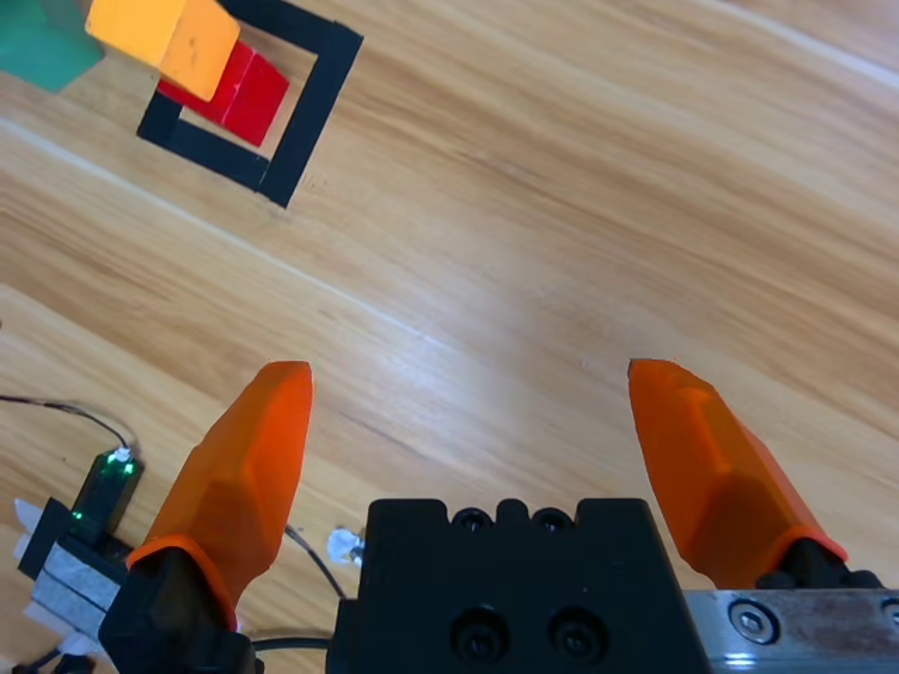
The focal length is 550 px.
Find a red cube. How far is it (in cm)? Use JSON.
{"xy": [250, 90], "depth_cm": 27.5}
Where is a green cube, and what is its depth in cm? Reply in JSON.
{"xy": [48, 49], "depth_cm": 29.2}
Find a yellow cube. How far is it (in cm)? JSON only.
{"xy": [186, 38], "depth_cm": 23.3}
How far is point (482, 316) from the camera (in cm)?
30.1
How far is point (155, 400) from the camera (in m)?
0.330
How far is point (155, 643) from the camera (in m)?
0.074
